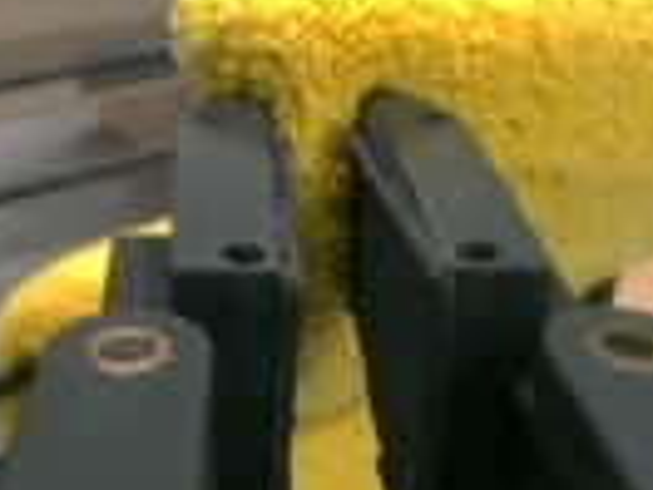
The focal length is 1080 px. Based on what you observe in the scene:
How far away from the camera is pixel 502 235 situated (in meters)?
0.076

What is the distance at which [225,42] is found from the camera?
0.091 m

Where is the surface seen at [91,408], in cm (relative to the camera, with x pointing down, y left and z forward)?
(0.9, 1.4, 6.3)

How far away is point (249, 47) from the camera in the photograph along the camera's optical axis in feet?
0.296

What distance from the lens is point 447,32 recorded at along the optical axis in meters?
0.099

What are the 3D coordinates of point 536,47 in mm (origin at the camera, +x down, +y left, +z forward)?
(-20, -21, 109)

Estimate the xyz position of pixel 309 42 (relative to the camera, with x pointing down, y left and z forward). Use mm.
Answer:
(-17, 2, 91)

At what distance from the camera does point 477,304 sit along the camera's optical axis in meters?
0.073

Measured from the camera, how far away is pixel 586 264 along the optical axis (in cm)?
14.2

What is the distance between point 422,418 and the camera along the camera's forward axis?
0.077 meters

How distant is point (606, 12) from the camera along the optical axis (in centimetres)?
12.1

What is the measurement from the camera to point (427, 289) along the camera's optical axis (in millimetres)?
74
